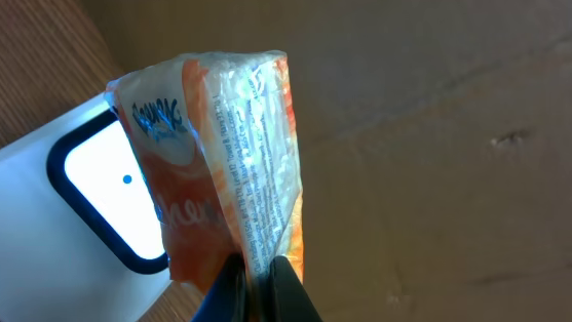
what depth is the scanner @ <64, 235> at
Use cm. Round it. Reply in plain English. The scanner @ <64, 235> sits 13 cm from the camera.
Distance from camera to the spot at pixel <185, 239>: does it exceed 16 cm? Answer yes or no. No.
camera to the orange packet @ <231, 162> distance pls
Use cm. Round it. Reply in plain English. The photo places the orange packet @ <231, 162> at a depth of 8 cm.
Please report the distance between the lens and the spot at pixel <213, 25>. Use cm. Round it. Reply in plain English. The camera's distance to the spot at pixel <213, 25> comes out to 25 cm.
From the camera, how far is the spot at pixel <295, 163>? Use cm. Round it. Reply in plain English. The photo places the spot at pixel <295, 163> at a depth of 10 cm.
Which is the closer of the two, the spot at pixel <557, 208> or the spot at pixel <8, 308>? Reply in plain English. Of the spot at pixel <557, 208> and the spot at pixel <8, 308>, nearest the camera position is the spot at pixel <8, 308>.
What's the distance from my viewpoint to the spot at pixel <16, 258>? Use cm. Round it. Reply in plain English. The distance from the camera to the spot at pixel <16, 258> is 14 cm.
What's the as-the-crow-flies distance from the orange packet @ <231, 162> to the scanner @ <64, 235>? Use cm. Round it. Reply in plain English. Measured point to point, the orange packet @ <231, 162> and the scanner @ <64, 235> are 10 cm apart.
